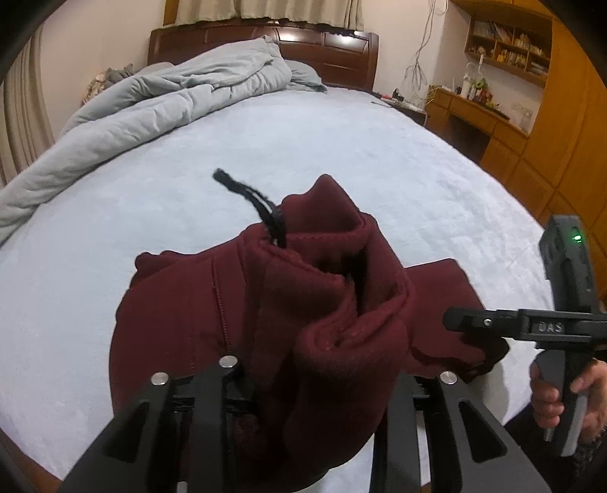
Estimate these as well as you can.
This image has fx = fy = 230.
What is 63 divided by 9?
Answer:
63 divided by 9 is 7.
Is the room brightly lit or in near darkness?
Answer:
The room is brightly lit.
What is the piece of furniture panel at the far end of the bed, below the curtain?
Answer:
a wooden headboard
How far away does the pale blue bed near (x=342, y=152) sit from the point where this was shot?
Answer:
518 mm
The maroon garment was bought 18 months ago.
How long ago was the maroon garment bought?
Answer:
18 months ago
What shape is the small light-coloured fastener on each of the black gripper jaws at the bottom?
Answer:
Each fastener looks round.
